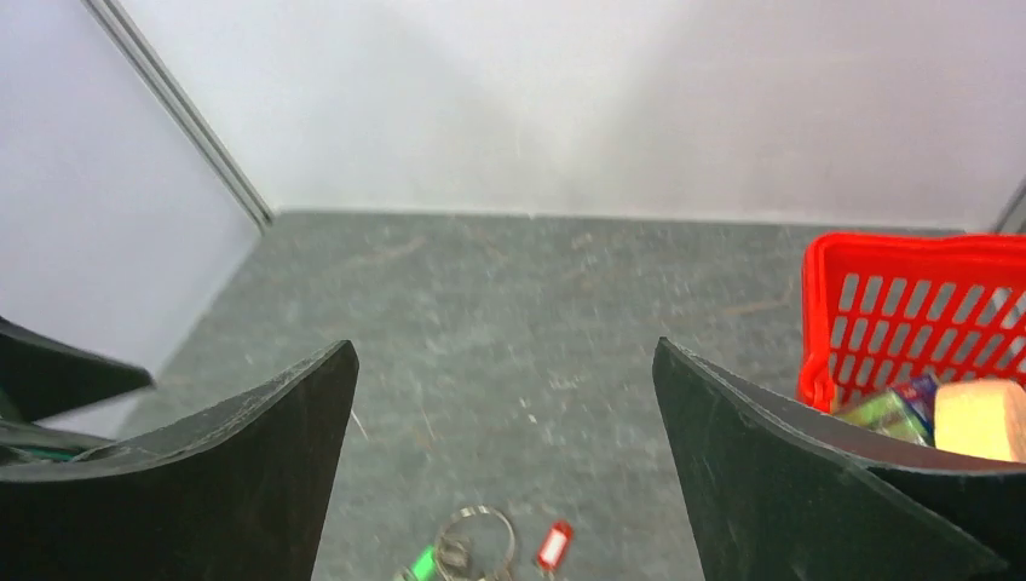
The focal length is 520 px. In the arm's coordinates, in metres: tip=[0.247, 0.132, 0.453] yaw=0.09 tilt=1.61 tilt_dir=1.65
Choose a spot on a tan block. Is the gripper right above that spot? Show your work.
Tan block: at (981, 418)
Where the gripper would land: below the picture
Offset right in the picture ≈ 0.264 m
Offset up in the picture ≈ 0.073 m
Picture right, in the arm's axes = (cos(yaw), sin(yaw)) = (cos(0.09), sin(0.09)) = (0.996, 0.090)
Picture up, in the arm's axes = (-sin(yaw), cos(yaw)) = (-0.090, 0.996)
Move = offset right × picture right + offset up × picture up = 0.264 × (0.996, 0.090) + 0.073 × (-0.090, 0.996) = (0.256, 0.096) m
Target = tip + move = (0.247, 0.132) + (0.256, 0.096) = (0.503, 0.228) m
Length of the move = √(0.256² + 0.096²) = 0.273 m
Lined up (within 0.02 m)? 0.273 ≥ 0.02, so no
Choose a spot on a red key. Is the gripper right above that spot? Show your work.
Red key: at (554, 545)
Where the gripper would land: below the picture
Offset right in the picture ≈ -0.049 m
Offset up in the picture ≈ 0.069 m
Picture right, in the arm's axes = (cos(yaw), sin(yaw)) = (cos(0.09), sin(0.09)) = (0.996, 0.090)
Picture up, in the arm's axes = (-sin(yaw), cos(yaw)) = (-0.090, 0.996)
Move = offset right × picture right + offset up × picture up = -0.049 × (0.996, 0.090) + 0.069 × (-0.090, 0.996) = (-0.055, 0.064) m
Target = tip + move = (0.247, 0.132) + (-0.055, 0.064) = (0.192, 0.196) m
Length of the move = √((-0.055)² + 0.064²) = 0.084 m
Lined up (within 0.02 m)? 0.084 ≥ 0.02, so no
